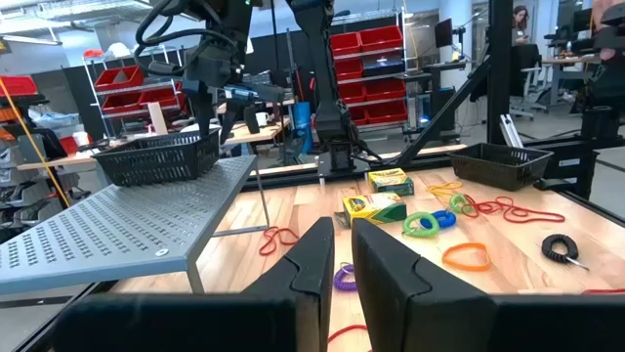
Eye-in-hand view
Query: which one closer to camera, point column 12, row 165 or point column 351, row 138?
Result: point column 351, row 138
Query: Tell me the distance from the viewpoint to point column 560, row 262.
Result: 14.8 inches
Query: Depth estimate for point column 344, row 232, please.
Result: 20.7 inches
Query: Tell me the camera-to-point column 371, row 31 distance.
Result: 144.8 inches
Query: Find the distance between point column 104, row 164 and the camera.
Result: 17.7 inches
